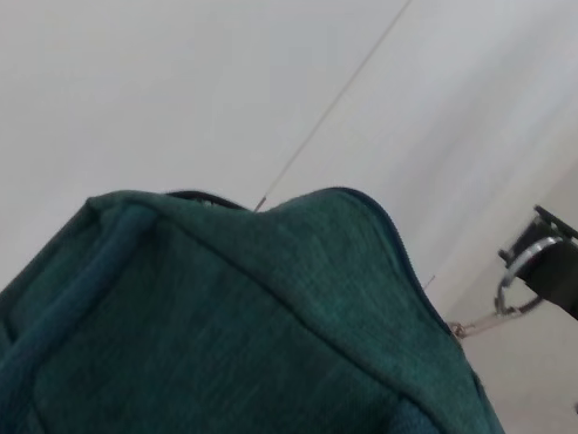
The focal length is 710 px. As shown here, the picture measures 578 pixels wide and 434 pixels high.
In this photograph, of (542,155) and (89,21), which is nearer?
(89,21)

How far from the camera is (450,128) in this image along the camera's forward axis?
0.90 m

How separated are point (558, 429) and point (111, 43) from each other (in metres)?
1.48

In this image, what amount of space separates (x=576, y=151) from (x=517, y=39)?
2.374ft

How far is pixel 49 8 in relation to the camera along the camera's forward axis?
372 millimetres

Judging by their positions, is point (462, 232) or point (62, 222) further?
point (462, 232)

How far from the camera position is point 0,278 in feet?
1.55

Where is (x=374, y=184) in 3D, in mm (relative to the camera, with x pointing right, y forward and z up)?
(100, 842, 38)

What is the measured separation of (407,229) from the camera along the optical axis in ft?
3.40

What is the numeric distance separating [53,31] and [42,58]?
0.053ft

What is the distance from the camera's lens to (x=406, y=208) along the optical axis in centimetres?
97.4

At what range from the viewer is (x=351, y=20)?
584 millimetres

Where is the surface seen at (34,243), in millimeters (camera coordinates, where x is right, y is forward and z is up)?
(-171, 475, -18)

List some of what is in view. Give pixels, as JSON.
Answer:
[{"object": "blue bag", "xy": [236, 388]}]

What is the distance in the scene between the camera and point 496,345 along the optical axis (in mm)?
1632

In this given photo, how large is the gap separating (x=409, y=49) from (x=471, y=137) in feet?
1.06

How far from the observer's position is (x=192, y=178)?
22.08 inches

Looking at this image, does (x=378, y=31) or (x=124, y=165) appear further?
(x=378, y=31)
